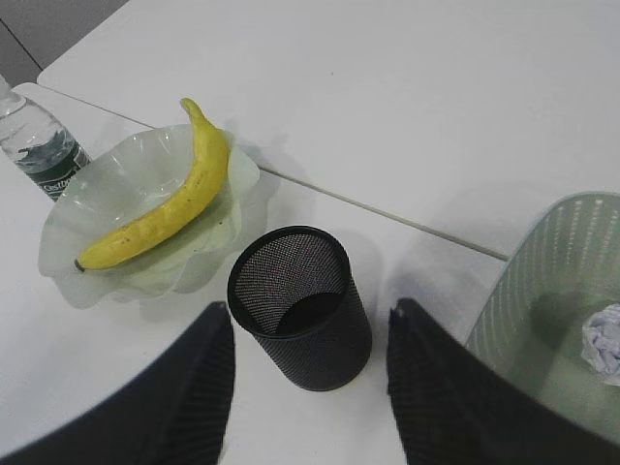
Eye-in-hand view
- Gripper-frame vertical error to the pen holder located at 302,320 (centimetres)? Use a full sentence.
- For the arm to point straight at the pen holder located at 302,320, its up/down shift in the tool frame is 17 cm down.
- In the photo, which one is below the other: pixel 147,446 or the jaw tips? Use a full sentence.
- Pixel 147,446 appears below the jaw tips in the photo.
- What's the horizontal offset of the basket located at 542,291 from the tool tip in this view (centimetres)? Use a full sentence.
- To line the gripper up with the basket located at 542,291, it needs to move 18 cm right.
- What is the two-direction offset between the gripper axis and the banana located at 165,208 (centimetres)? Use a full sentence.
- The sideways and vertical offset from the gripper's axis to the banana located at 165,208 is 14 cm left and 12 cm down.
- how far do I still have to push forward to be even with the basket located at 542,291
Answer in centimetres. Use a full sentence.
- The forward offset of the basket located at 542,291 from the gripper's fingertips along the gripper's axis is 19 cm.
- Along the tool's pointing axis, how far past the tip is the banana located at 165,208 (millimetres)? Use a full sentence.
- The approach-axis offset between the TCP and the banana located at 165,208 is 335 mm.
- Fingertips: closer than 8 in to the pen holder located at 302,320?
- No
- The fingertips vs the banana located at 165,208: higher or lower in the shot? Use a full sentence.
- In the shot, the fingertips appear lower than the banana located at 165,208.
